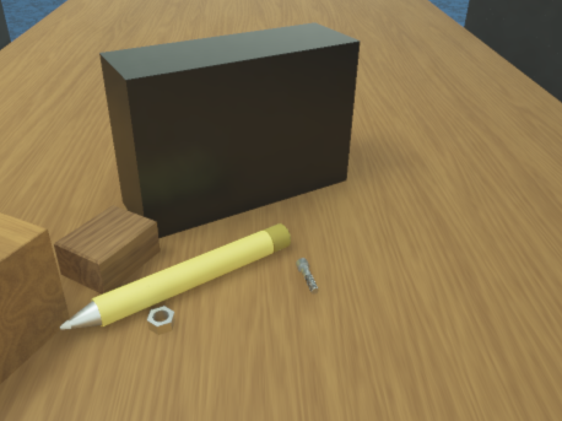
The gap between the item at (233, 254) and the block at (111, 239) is 1.0 cm.
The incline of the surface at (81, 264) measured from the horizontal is 89 deg.
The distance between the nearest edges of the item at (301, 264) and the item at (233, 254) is 1.6 cm.
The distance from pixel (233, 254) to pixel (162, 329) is 6.2 cm.
